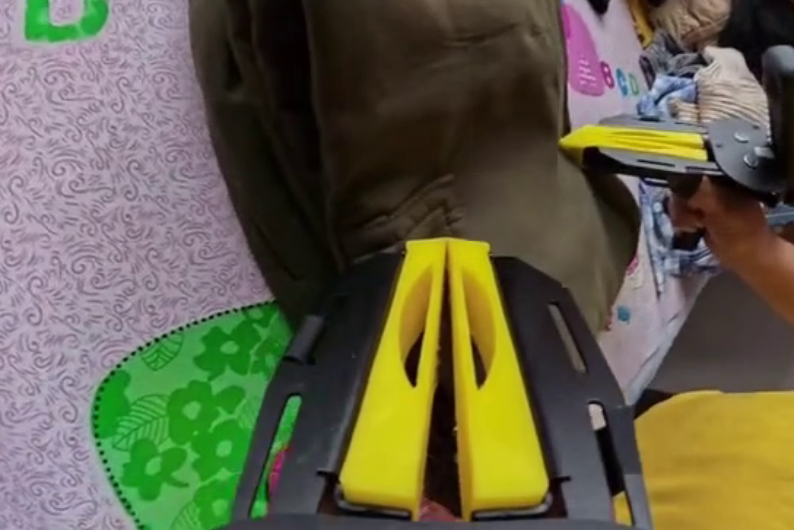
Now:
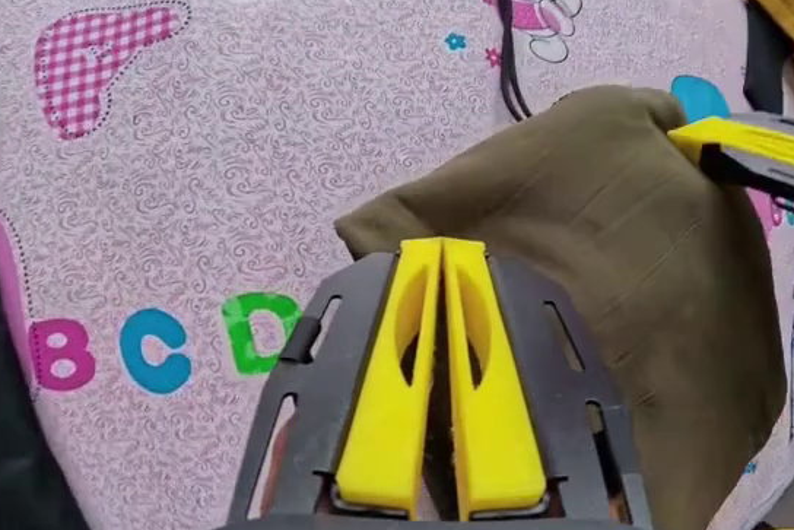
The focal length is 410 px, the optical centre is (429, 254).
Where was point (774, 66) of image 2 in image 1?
out of view
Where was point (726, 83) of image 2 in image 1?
out of view
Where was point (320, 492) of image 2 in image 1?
on the gripper
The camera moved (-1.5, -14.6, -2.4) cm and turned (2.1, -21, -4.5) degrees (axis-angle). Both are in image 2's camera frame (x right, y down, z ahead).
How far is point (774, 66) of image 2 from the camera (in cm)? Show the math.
Match in image 1: out of view, so can't triangulate
Depth ≈ 43.0 cm
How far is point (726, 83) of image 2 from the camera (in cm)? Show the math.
Match in image 1: out of view, so can't triangulate
Depth ≈ 38.2 cm
